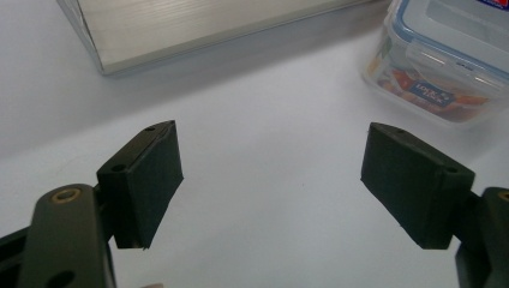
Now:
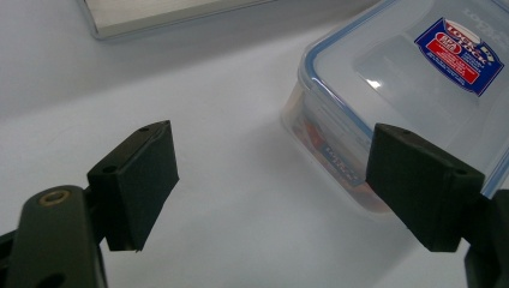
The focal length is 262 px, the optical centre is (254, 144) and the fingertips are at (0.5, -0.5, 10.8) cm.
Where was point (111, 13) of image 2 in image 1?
[116, 52]
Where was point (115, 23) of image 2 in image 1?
[120, 60]
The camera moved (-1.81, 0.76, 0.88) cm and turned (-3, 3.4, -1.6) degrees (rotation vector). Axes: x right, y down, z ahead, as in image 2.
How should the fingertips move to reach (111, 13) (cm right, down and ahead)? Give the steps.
In image 1: (116, 52)
Lens distortion: small
Corrected for the turn = (116, 52) rotated by (3, -3.4, 1.6) degrees = (95, 29)
Shift in x = 95 - 111 = -16 px
Pixels from centre = 95 - 254 = -159 px
Depth = (focal length * move right - pixels from centre * move ahead) / shift = (262 * (-1.81) - (-159) * 0.88) / (-16) = (-474.22 - (-139.92)) / (-16) = -334.3 / (-16) = 20.9 cm
Right of the camera ≈ -11.6 cm
Down from the camera ≈ -10.6 cm
Offset = (right, down, depth) - fingertips = (-11.6, -10.6, 20.9) - (0.5, -0.5, 10.8) = (-12.1, -10.1, 10.1) cm
Would the fingertips close on that exact spot? no
